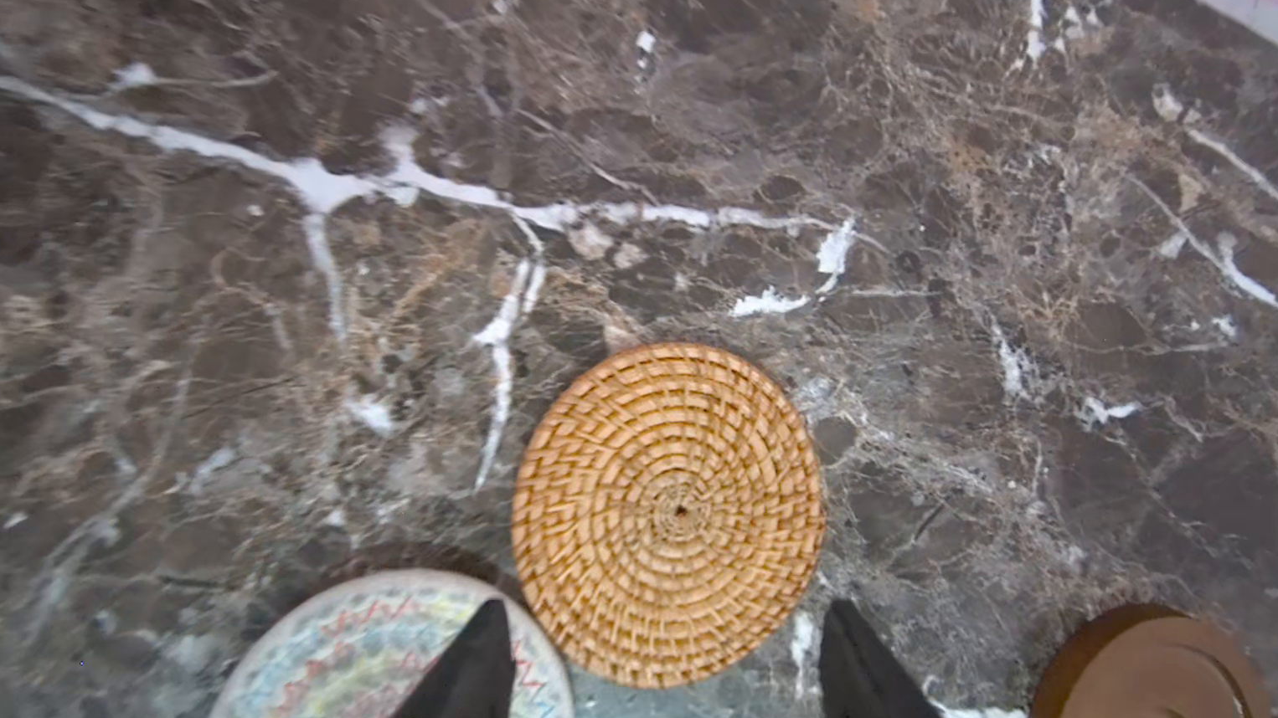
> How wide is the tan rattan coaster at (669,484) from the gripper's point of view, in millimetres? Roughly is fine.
105 mm.
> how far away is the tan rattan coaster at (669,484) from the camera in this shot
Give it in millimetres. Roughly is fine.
189 mm.
